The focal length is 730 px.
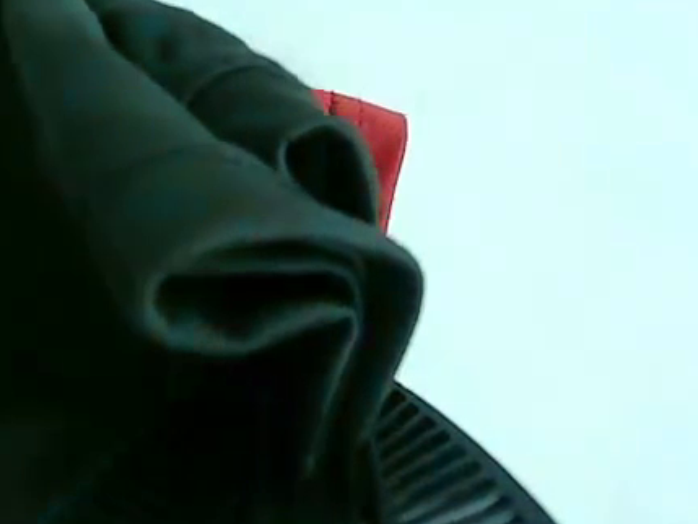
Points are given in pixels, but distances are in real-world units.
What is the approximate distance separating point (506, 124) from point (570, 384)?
85 mm

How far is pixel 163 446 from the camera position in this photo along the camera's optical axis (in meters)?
0.105

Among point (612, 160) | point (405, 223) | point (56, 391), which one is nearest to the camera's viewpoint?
point (56, 391)

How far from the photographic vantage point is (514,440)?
22.2 centimetres

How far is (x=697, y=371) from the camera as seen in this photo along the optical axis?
266mm

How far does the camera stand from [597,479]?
9.35 inches

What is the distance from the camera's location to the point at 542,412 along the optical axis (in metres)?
0.229

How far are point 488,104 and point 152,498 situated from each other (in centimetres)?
17.0

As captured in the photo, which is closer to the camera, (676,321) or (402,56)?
(402,56)

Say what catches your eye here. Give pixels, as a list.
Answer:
- red shirt (386, 145)
- dark green shirt (47, 209)

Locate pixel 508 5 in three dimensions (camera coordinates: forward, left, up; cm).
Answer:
(23.6, -5.1, 8.2)

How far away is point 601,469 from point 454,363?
6.8 centimetres

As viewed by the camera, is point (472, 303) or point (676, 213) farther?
point (676, 213)

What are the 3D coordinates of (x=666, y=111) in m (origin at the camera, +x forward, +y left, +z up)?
(0.270, -0.115, 0.055)

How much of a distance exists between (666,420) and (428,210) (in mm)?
119

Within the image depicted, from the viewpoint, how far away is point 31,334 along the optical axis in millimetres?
145

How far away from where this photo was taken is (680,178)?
0.270 m

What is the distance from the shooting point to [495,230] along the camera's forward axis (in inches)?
8.87
